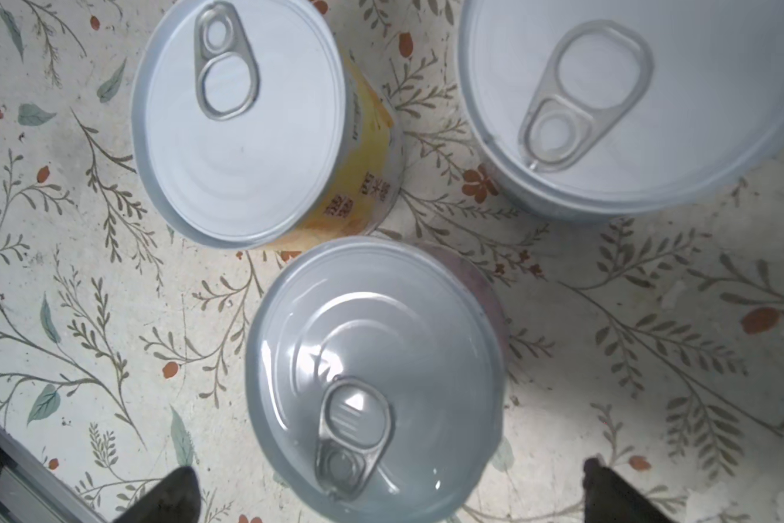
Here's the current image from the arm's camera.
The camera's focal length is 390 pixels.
The side of the gripper that the yellow can at (241, 110) is on is the left.
In the photo, the pale blue can at (644, 61) is found to the right of the gripper.
The left/right displacement of the pinkish can at (376, 385) relative to the tool tip is 0.4 centimeters left.
The forward distance from the fingertips along the gripper's axis to the pinkish can at (376, 385) is 2.0 centimeters.
